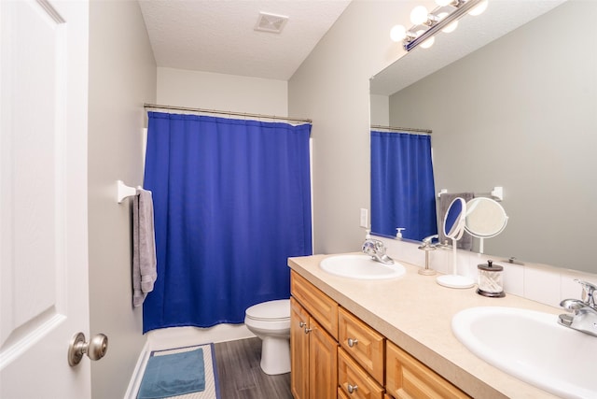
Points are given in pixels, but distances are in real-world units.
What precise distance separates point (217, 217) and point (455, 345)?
2019mm

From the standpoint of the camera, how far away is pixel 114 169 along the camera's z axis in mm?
1399

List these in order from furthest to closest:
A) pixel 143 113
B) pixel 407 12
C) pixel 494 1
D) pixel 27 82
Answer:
pixel 143 113
pixel 407 12
pixel 494 1
pixel 27 82

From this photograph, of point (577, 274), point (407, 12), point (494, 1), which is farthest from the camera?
point (407, 12)

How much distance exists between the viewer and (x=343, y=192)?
207cm

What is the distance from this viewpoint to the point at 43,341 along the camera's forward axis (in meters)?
0.47

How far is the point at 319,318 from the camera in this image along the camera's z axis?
49.7 inches

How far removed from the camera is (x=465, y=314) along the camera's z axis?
2.61 feet

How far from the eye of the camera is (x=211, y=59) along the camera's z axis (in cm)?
263

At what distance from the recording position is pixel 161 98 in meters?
2.74

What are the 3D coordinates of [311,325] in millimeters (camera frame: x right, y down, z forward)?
(60, 603, 1347)

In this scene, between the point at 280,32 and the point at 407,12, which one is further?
the point at 280,32

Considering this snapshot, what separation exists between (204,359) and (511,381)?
7.03 ft

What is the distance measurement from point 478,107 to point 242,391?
80.1 inches

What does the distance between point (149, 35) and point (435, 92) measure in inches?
86.9

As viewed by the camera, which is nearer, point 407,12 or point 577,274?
point 577,274

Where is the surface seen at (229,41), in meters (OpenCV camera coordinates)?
(-0.58, -1.32, 2.35)

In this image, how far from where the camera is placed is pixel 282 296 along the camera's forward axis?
2555 millimetres

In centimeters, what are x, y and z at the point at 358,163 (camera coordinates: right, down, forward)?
(40, -24, 187)

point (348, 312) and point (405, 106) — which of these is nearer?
point (348, 312)

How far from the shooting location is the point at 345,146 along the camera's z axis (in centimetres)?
203

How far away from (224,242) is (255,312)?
661mm

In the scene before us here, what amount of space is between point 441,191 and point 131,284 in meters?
1.84
